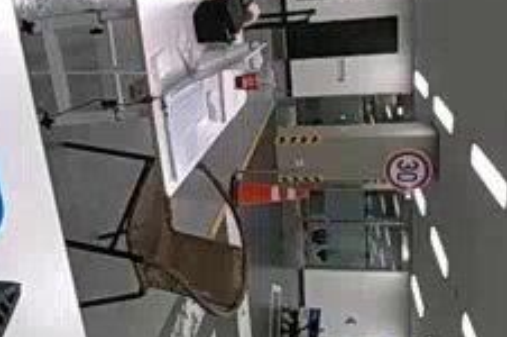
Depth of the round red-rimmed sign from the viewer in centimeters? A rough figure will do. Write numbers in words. four hundred eighty-two centimetres
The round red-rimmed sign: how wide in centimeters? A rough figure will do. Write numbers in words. forty-five centimetres
